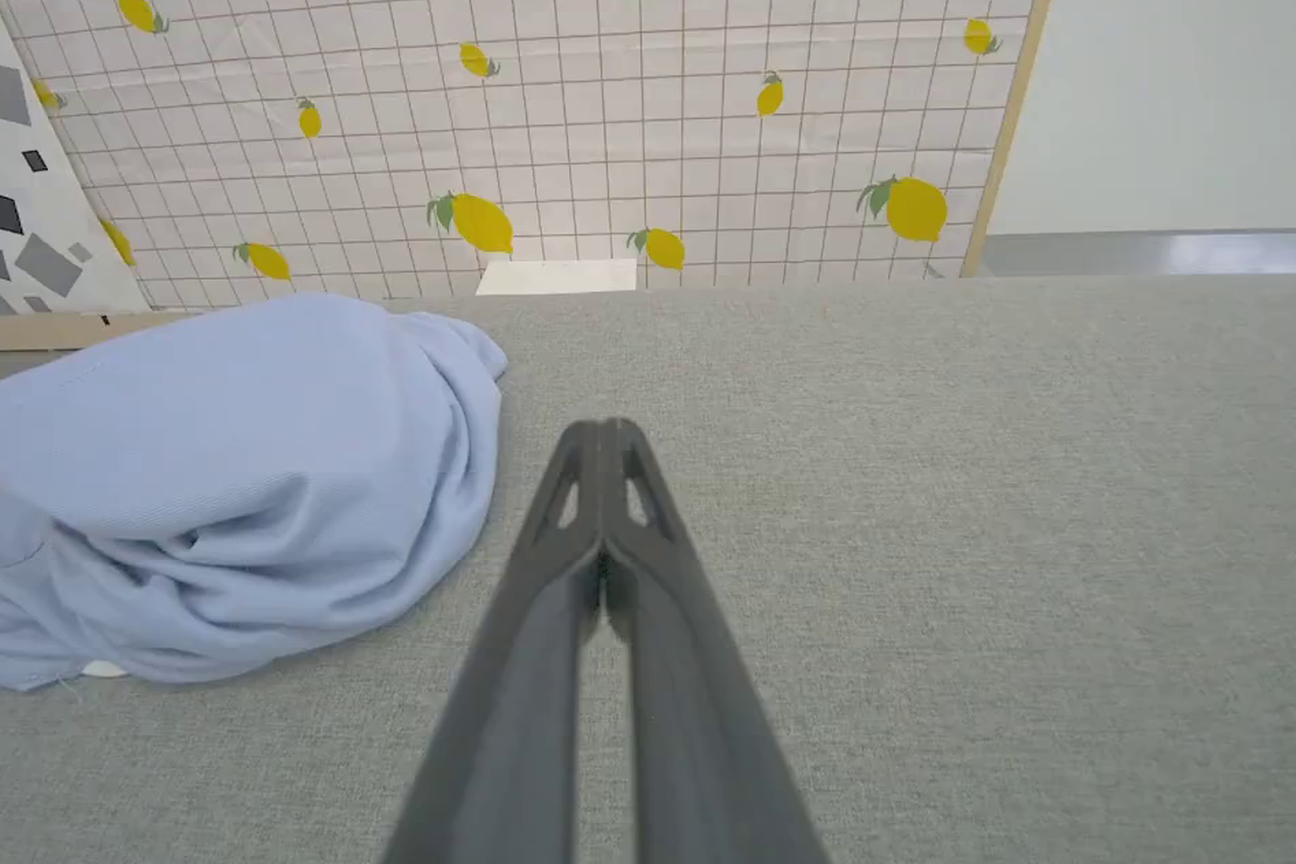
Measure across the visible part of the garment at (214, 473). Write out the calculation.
Physical span ~ 13.6 cm
Opposite edges: (181, 322), (257, 666)
Span in pixels = sqrt((257 - 181)**2 + (666 - 322)**2) = 352 px
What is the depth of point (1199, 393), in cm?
31.5
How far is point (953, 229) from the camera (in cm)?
90.9
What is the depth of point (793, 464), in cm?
30.0
